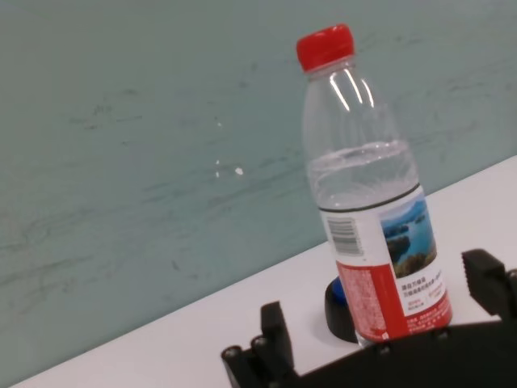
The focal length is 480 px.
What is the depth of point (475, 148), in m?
0.712
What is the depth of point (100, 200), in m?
0.511
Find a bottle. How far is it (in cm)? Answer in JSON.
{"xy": [368, 186], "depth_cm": 27.6}
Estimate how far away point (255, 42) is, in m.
0.559
